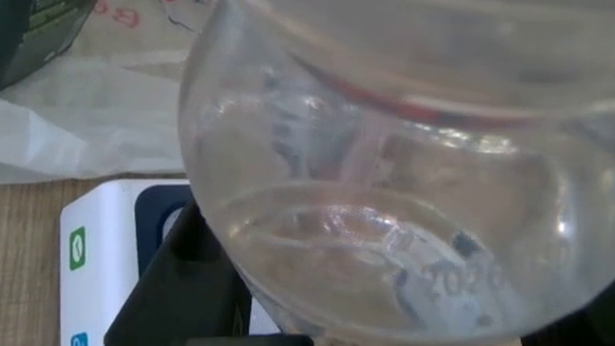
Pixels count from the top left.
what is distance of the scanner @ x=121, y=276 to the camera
The scanner @ x=121, y=276 sits about 187 millimetres away.
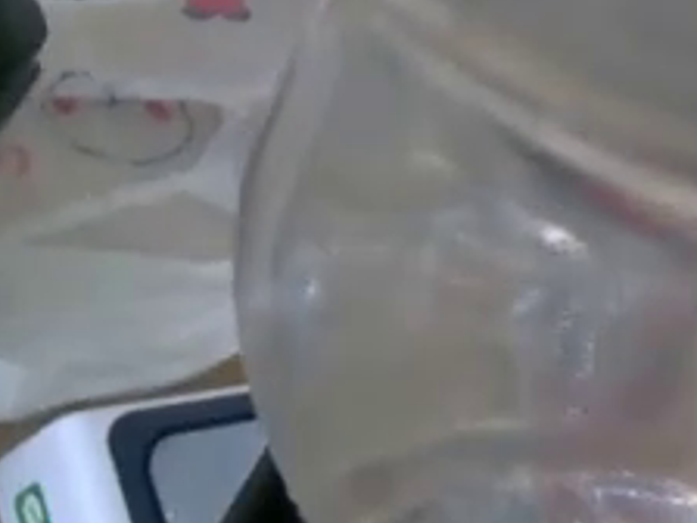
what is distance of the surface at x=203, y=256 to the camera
The surface at x=203, y=256 sits about 478 millimetres away.
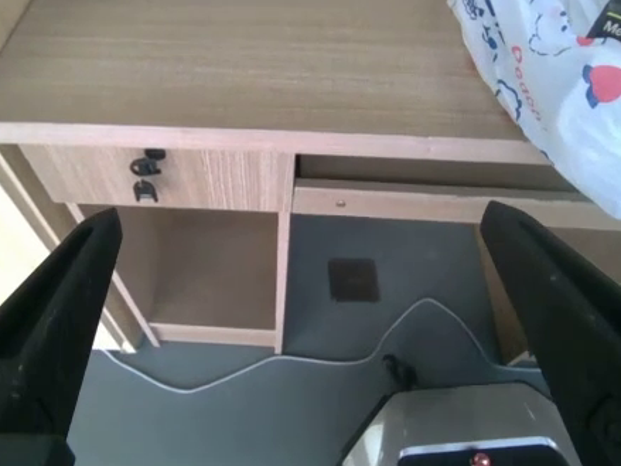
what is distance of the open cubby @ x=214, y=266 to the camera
The open cubby @ x=214, y=266 sits about 976 millimetres away.
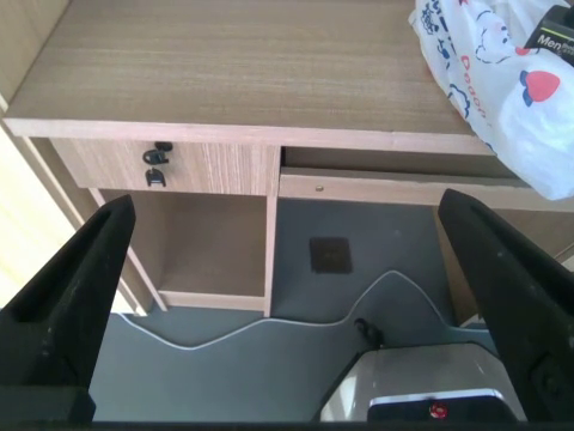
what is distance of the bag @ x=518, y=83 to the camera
The bag @ x=518, y=83 sits about 364 millimetres away.
